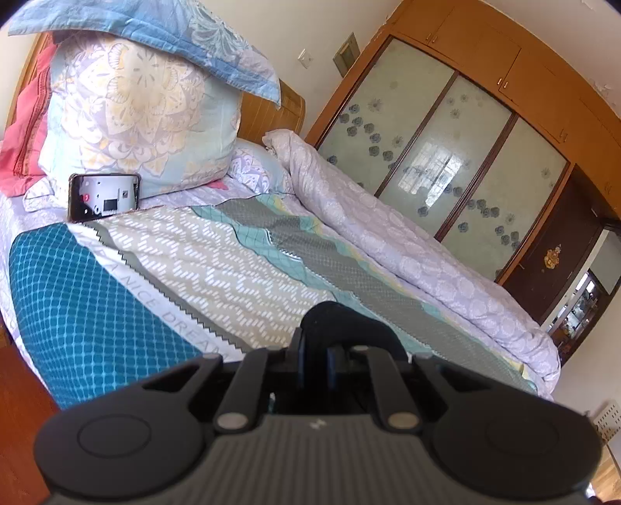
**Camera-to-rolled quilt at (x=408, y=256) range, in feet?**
3.5

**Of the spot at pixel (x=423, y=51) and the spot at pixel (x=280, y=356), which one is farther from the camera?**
spot at pixel (x=423, y=51)

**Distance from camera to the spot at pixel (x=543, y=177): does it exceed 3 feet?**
Yes

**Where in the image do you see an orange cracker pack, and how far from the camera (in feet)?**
Not in the image

